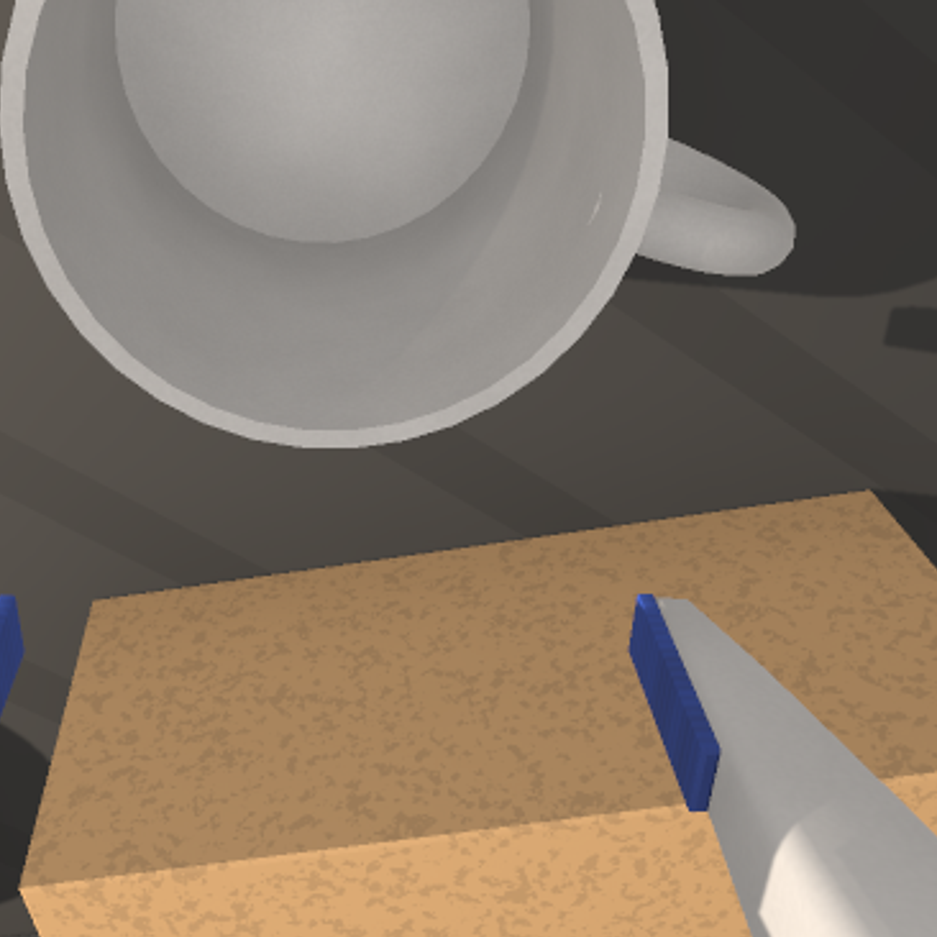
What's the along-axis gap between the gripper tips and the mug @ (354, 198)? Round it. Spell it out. thirteen centimetres
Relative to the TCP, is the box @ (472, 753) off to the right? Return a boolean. true
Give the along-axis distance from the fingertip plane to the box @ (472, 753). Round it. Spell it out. six centimetres
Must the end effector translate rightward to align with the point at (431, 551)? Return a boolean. true
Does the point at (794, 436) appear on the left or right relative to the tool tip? right
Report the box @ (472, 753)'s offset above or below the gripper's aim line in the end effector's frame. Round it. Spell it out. down eight centimetres
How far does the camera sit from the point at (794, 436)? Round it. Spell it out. twenty-seven centimetres
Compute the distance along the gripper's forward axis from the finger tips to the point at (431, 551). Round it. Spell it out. thirteen centimetres
